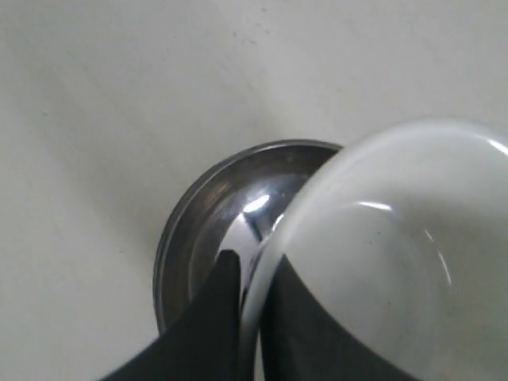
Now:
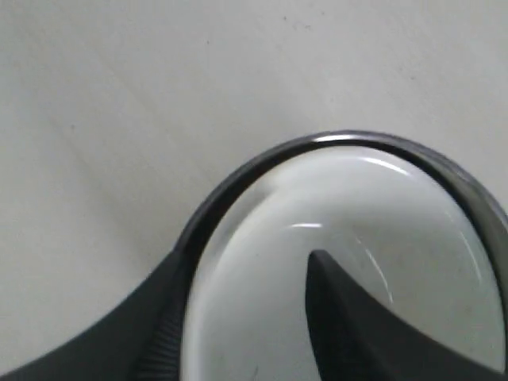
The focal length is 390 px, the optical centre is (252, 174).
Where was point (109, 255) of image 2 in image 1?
[75, 226]
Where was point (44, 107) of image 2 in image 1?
[21, 95]
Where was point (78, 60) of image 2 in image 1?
[53, 56]
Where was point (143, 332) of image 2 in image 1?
on the gripper
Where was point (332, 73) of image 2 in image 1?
[274, 81]
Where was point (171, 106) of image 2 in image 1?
[133, 101]
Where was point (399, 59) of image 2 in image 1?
[330, 73]
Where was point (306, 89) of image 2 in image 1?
[251, 93]
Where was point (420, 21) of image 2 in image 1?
[349, 42]
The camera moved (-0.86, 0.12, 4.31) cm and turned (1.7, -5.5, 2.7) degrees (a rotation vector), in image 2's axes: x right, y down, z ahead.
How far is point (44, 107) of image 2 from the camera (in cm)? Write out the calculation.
Match in image 1: (21, 95)
Lens distortion: small
With the camera's turn undone = (21, 95) rotated by (-1.7, 5.5, -2.7) degrees = (67, 120)
Shift in x = 67 − 44 = 23 px
Pixels from centre = 67 − 252 = -185 px
Depth = (focal length × move right − pixels from centre × move ahead) ÷ shift = (390 × (-0.86) − (-185) × 4.31) ÷ 23 = (-335.4 − (-797.35)) ÷ 23 = 461.95 ÷ 23 = 20.1 cm
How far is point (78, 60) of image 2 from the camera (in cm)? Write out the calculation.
Match in image 1: (53, 56)
Lens distortion: small
With the camera's turn undone = (53, 56) rotated by (-1.7, 5.5, -2.7) degrees = (95, 81)
Shift in y = 81 − 60 = 21 px
Pixels from centre = 81 − 174 = -93 px
Depth = (focal length × move down − pixels from centre × move ahead) ÷ shift = (390 × 0.12 − (-93) × 4.31) ÷ 21 = (46.8 − (-400.83)) ÷ 21 = 447.63 ÷ 21 = 21.3 cm
